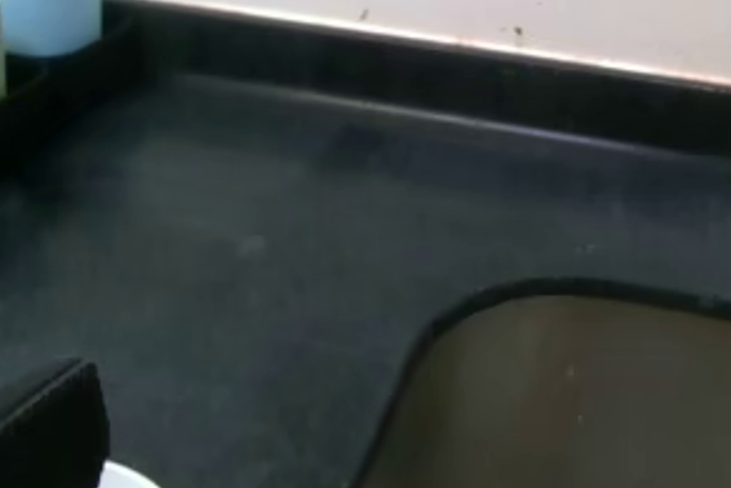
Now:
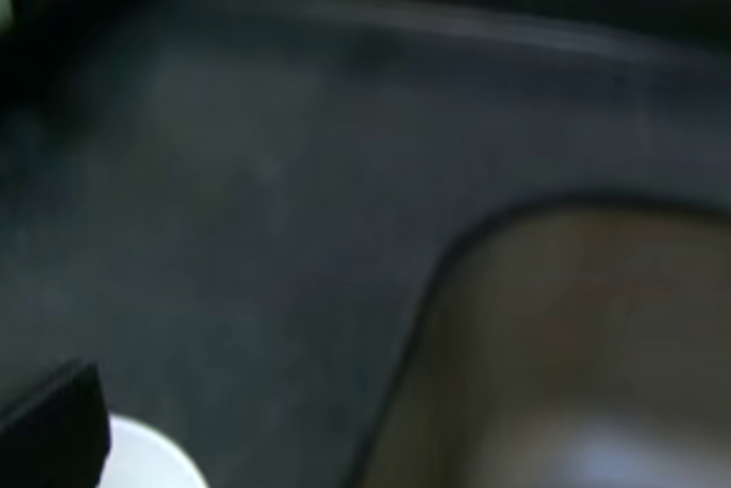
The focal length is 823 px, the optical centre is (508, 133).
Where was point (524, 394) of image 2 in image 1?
[495, 484]
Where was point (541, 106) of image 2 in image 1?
[519, 196]
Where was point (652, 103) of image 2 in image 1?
[625, 197]
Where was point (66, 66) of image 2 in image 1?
[52, 144]
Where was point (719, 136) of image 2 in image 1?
[690, 229]
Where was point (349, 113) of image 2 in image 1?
[331, 198]
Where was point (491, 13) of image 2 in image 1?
[472, 109]
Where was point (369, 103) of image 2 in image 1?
[351, 189]
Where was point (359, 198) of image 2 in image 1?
[338, 279]
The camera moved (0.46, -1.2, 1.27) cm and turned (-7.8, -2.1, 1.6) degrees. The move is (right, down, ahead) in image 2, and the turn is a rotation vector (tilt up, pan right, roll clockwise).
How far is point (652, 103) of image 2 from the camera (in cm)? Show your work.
Match in image 1: (625, 197)
Lens distortion: small
Corrected for the turn = (625, 197) rotated by (7.8, 2.1, -1.6) degrees = (656, 81)
Parallax in y = 81 - 103 = -22 px
Pixels from centre = 81 - 133 = -52 px
Depth = (focal length * move down - pixels from centre * move ahead) / parallax = (823 * (-1.2) - (-52) * 1.27) / (-22) = (-987.6 - (-66.04)) / (-22) = -921.56 / (-22) = 41.9 cm
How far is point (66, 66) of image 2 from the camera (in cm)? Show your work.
Match in image 1: (52, 144)
Lens distortion: small
Corrected for the turn = (52, 144) rotated by (7.8, 2.1, -1.6) degrees = (87, 45)
Parallax in x = 87 - 66 = 21 px
Pixels from centre = 87 - 508 = -421 px
Depth = (focal length * move right - pixels from centre * move ahead) / parallax = (823 * 0.46 - (-421) * 1.27) / 21 = (378.58 - (-534.67)) / 21 = 913.25 / 21 = 43.5 cm
